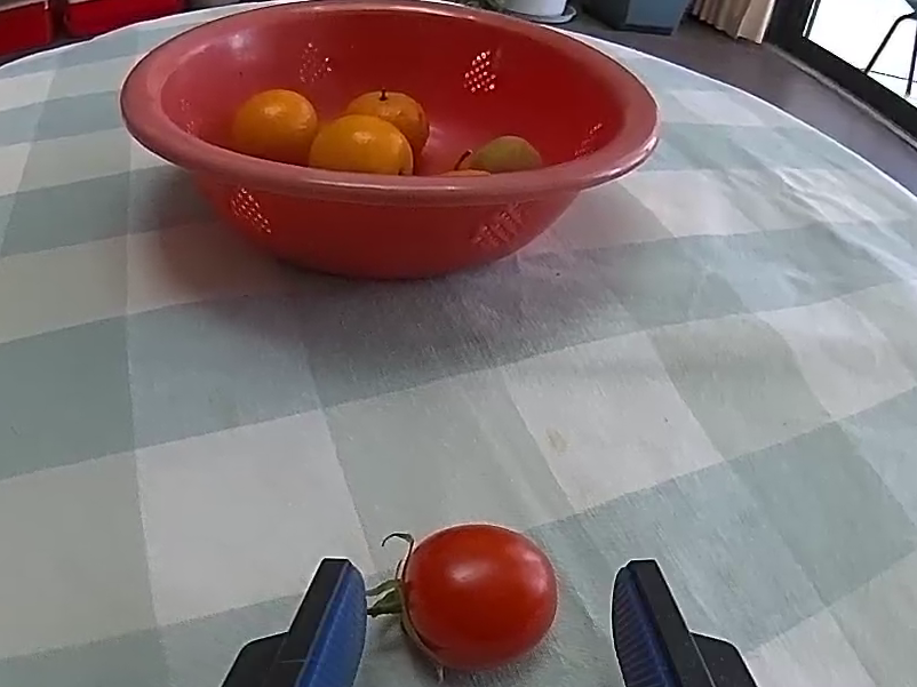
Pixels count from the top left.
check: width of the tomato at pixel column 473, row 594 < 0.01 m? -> No.
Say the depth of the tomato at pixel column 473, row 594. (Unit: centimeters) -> 13 cm.
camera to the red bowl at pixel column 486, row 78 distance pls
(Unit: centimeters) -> 30 cm.
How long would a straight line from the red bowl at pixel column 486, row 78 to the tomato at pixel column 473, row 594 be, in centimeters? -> 25 cm.
